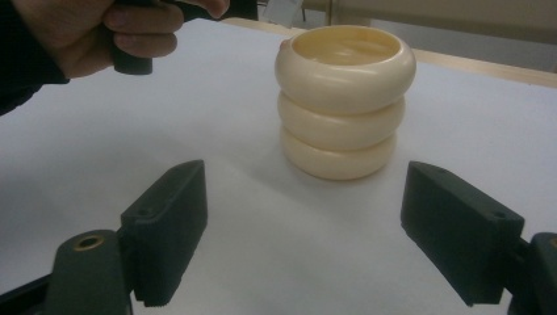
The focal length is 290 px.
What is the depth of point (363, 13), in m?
1.57
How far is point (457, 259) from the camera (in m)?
0.07
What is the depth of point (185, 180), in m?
0.08
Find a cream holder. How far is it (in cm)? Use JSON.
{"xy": [347, 68], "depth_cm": 18.2}
